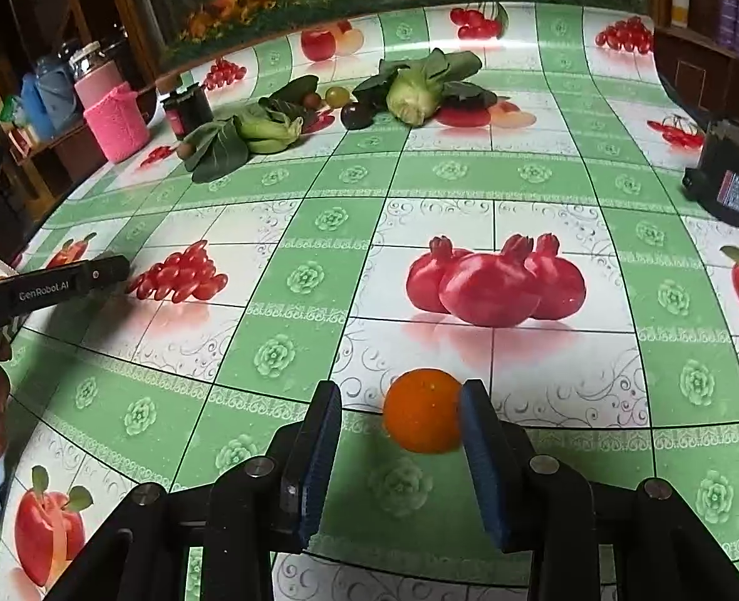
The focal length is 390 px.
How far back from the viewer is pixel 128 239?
0.29 meters

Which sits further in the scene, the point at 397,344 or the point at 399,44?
the point at 399,44

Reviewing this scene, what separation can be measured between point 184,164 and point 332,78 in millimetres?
223

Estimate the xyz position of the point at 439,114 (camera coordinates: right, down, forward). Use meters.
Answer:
(0.062, -0.170, 0.319)

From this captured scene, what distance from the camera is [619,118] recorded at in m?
0.28

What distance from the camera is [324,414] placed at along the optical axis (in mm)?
101

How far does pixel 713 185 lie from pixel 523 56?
0.992 feet

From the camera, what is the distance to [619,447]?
0.12 meters

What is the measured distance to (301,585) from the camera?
4.25 inches

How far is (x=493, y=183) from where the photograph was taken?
0.23 meters

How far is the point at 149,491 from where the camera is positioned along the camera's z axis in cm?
6.7

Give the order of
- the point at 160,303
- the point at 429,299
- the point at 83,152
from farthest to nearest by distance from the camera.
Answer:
1. the point at 83,152
2. the point at 160,303
3. the point at 429,299

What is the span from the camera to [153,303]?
224mm

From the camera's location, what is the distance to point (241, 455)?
148 millimetres

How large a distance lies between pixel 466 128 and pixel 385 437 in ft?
0.84

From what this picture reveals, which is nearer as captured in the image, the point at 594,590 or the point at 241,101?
the point at 594,590

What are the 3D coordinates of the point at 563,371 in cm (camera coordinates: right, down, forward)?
(8.0, 3.0, 14.4)

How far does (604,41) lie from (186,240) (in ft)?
1.65

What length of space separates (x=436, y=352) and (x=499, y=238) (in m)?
0.08

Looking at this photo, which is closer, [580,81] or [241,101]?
[580,81]

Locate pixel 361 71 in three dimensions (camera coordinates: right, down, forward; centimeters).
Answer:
(-1.4, -29.3, 43.5)

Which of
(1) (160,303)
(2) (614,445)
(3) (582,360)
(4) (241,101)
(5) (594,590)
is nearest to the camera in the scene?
(5) (594,590)

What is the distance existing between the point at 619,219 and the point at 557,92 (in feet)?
0.73
